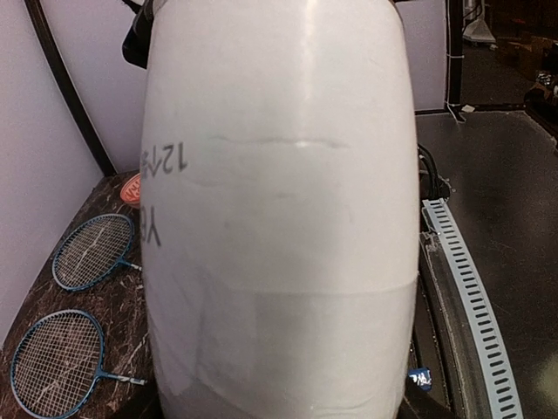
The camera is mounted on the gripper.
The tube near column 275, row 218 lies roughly 7.1cm from the fingertips.
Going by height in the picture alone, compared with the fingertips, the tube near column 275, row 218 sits higher.
